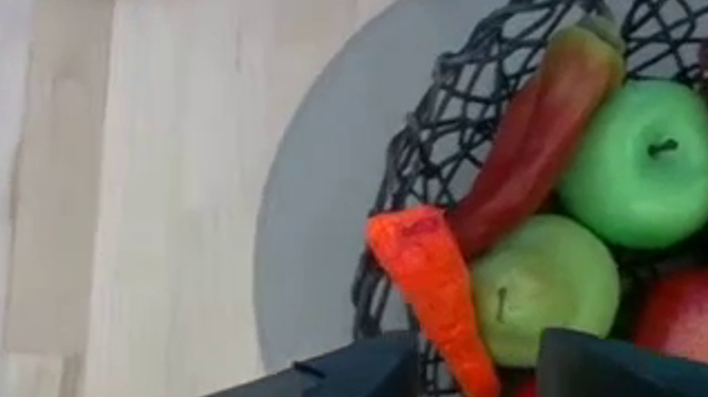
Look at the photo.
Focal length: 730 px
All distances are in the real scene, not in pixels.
The estimated distance from the spot at <362, 45> to the spot at <166, 130> is 120 mm.
The depth at the spot at <166, 130> is 415 mm.
The estimated depth of the spot at <362, 45> from the camera is 414 mm.
The spot at <50, 264> and the spot at <119, 311> are 47 mm apart.
Looking through the camera, the spot at <119, 311> is about 397 mm away.
A string stretched from the spot at <12, 110> to the spot at <121, 349> would measure 151 mm.
Relative to the camera, the spot at <12, 110> sits at a depth of 426 mm.
